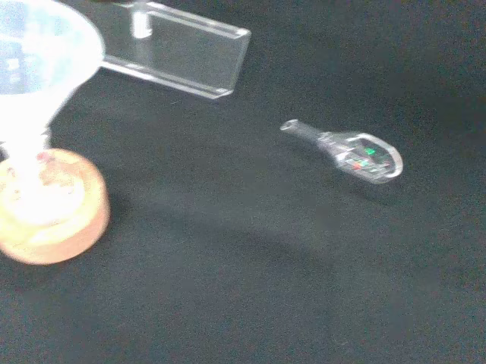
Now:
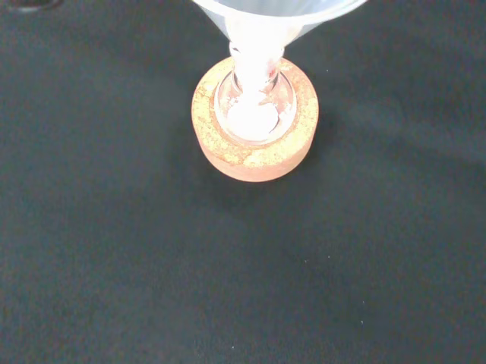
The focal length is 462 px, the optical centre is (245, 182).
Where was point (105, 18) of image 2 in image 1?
out of view
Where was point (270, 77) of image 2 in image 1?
[41, 160]
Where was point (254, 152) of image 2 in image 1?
[38, 231]
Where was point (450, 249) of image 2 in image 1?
[228, 305]
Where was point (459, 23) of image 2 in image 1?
[230, 127]
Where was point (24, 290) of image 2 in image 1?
out of view
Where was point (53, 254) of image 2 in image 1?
out of view
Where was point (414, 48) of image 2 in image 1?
[195, 146]
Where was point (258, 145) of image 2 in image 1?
[43, 225]
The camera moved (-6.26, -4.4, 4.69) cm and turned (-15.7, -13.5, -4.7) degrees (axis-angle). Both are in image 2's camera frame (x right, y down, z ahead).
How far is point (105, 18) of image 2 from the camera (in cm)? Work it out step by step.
Match in image 1: out of view, so can't triangulate
Depth by eye ≈ 33.7 cm
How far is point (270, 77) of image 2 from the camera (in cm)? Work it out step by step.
Match in image 1: (41, 160)
Lens distortion: small
Corrected for the turn = (41, 160) rotated by (15.7, 13.5, 4.7) degrees = (161, 22)
Disparity in x = 161 − 270 = -109 px
Pixels from centre = 161 − 245 = -84 px
Depth = (focal length × move right − pixels from centre × move ahead) ÷ disparity = (462 × (-6.26) − (-84) × 4.69) ÷ (-109) = (-2892.12 − (-393.96)) ÷ (-109) = -2498.16 ÷ (-109) = 22.9 cm
